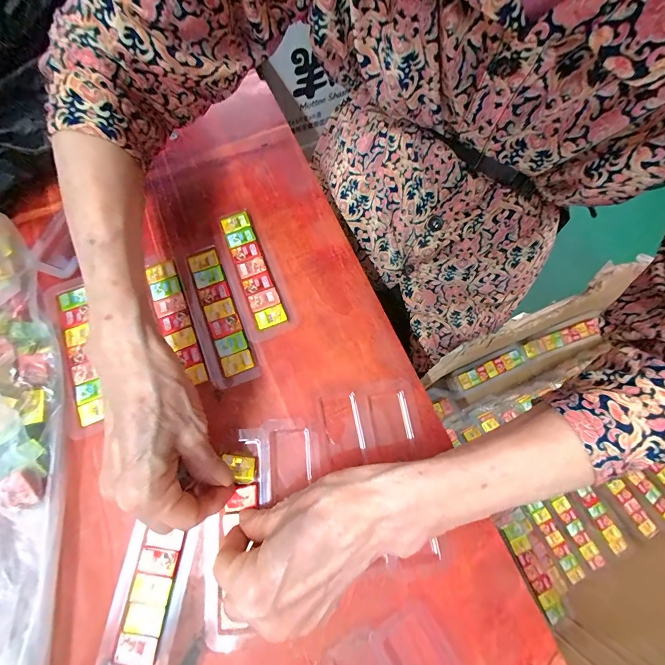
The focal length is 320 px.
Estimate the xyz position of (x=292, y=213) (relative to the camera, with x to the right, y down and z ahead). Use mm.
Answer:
(-39, -118, 319)

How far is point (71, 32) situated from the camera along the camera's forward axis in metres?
0.20

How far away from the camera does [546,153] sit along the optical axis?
23.6cm

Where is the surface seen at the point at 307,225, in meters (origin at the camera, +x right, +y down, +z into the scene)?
(-0.024, -0.105, 0.315)

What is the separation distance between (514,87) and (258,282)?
22.9 cm

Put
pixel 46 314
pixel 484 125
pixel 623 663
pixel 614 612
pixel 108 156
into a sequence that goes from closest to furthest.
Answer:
1. pixel 108 156
2. pixel 484 125
3. pixel 46 314
4. pixel 623 663
5. pixel 614 612

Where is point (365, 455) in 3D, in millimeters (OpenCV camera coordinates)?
(26, 97, 254)

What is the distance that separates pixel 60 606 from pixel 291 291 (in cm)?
28.3

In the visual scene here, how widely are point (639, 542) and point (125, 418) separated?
0.76 meters

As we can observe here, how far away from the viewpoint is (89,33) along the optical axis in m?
0.20

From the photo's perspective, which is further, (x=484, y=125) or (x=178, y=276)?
(x=178, y=276)

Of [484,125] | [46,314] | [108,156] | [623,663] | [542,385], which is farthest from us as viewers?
[542,385]

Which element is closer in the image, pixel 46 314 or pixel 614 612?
pixel 46 314

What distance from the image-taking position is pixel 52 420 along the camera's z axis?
247mm

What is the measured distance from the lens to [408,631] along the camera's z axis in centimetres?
22.4

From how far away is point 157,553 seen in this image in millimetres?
229

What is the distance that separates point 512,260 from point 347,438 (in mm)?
275

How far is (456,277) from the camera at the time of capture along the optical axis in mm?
369

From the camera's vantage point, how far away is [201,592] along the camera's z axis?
0.23 metres

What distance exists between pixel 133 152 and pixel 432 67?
218 millimetres

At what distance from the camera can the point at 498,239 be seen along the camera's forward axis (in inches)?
13.37

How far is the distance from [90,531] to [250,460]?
0.13 metres

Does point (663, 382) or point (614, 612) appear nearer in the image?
point (663, 382)
